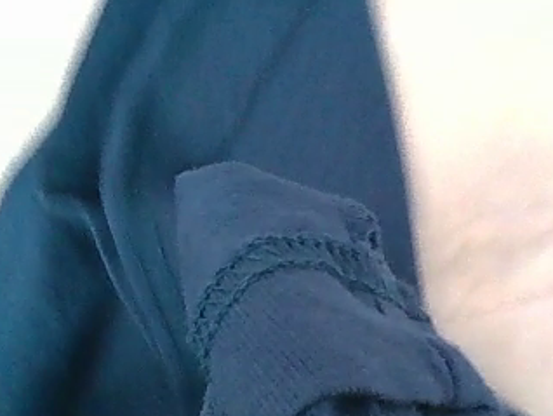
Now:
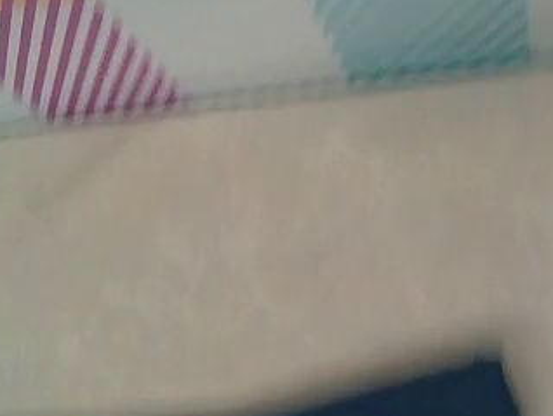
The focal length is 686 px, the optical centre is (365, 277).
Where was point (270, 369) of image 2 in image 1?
out of view
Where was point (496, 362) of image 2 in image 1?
out of view
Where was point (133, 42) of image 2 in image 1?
out of view
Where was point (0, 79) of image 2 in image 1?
out of view
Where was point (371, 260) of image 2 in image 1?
out of view
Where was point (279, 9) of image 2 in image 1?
out of view
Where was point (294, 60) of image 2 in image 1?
out of view
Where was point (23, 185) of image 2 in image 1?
out of view
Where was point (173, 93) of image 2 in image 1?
out of view
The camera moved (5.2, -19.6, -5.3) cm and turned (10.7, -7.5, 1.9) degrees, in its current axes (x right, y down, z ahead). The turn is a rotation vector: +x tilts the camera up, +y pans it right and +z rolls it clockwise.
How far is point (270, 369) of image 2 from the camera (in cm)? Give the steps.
Match in image 1: out of view, so can't triangulate
Estimated depth ~ 29.5 cm
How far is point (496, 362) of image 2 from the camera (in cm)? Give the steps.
Match in image 1: out of view, so can't triangulate
Estimated depth ~ 27.0 cm
